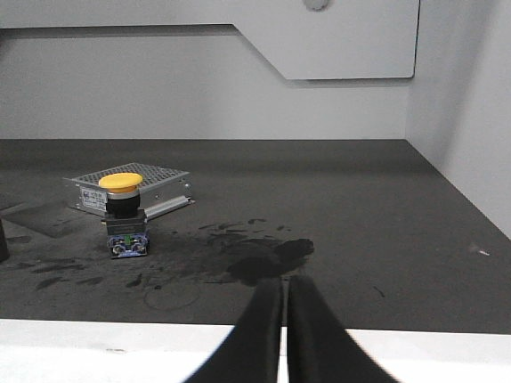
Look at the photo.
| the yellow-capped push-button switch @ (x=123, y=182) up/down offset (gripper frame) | 60 millimeters down |
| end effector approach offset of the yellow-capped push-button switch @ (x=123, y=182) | 285 millimeters |
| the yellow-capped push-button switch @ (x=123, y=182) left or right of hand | Left |
